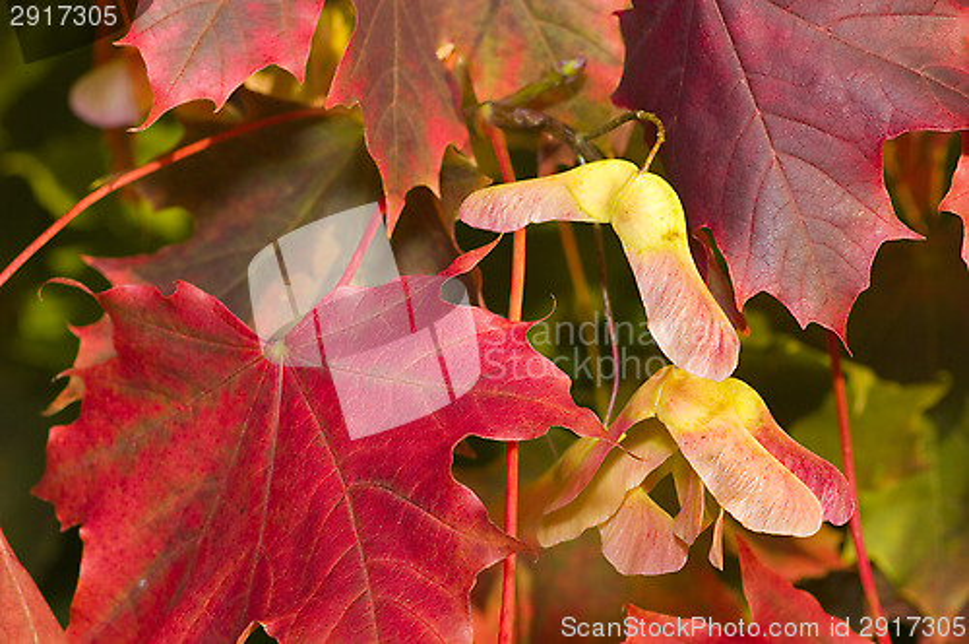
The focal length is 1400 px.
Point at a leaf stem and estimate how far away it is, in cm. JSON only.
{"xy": [363, 247], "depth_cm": 36.1}
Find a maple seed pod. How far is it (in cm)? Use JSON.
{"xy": [642, 247], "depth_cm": 31.2}
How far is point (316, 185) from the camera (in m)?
0.382
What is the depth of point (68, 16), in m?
0.383
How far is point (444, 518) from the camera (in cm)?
31.2
